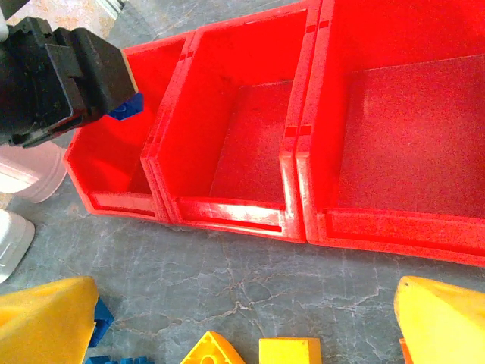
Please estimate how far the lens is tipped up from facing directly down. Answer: 37 deg
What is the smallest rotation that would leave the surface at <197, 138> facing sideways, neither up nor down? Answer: 1 deg
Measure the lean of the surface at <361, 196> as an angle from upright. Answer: 89 deg
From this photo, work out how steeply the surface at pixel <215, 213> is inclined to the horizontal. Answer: 54 deg
